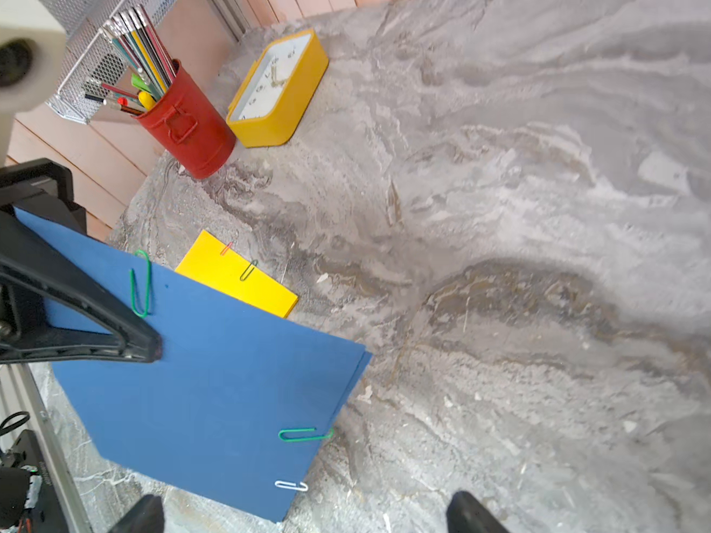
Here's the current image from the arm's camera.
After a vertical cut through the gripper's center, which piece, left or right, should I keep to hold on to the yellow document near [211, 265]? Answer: left
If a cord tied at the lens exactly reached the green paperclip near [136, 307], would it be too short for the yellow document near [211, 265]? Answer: yes
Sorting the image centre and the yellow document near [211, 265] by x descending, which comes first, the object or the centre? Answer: the centre
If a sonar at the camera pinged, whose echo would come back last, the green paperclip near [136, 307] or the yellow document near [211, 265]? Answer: the yellow document
